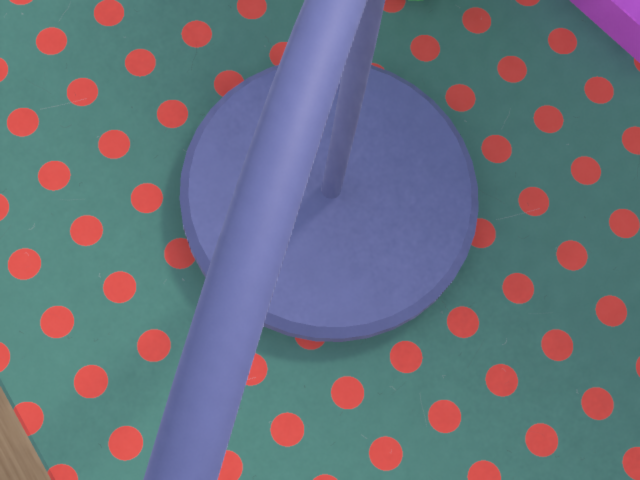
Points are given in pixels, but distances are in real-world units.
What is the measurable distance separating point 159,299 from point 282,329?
0.071 meters

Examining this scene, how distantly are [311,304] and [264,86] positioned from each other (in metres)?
0.130

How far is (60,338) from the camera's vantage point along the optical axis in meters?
0.586

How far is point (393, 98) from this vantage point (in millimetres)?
625

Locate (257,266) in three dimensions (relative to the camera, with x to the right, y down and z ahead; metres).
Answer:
(-0.010, 0.004, 0.174)

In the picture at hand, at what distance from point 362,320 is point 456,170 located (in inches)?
4.04

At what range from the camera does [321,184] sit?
1.986 feet

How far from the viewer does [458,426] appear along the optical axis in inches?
23.09

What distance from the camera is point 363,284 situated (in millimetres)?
589

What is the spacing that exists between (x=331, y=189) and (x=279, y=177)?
411mm

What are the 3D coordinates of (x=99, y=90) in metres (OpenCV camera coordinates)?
(-0.127, -0.086, 0.633)

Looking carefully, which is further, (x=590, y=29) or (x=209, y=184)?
(x=590, y=29)

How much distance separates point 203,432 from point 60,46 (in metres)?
0.511

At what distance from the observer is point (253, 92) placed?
620 millimetres

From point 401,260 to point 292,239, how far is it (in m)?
0.060

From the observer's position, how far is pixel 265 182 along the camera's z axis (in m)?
0.179

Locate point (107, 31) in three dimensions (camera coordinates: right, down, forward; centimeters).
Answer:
(-12.5, -12.3, 64.5)

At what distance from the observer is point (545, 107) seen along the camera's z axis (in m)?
0.650

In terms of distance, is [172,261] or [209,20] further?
[209,20]

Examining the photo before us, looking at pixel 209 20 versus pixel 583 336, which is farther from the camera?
pixel 209 20

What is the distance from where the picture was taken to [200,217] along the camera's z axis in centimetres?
59.4
